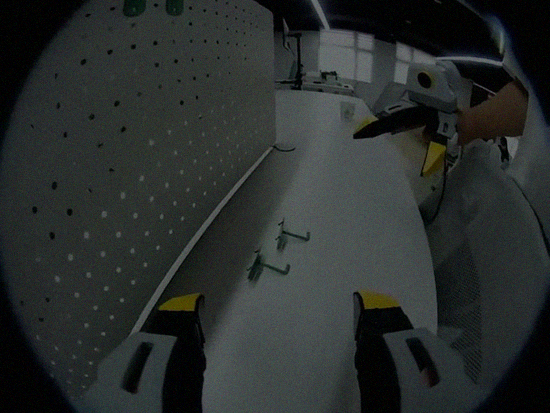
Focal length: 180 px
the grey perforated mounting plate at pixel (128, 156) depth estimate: 11.5cm
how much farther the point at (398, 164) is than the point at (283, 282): 21.0cm
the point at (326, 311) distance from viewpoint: 17.0cm
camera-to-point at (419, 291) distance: 16.9cm
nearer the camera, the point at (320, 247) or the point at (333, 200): The point at (320, 247)
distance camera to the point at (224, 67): 19.1cm
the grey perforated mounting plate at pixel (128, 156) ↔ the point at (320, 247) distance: 24.4cm
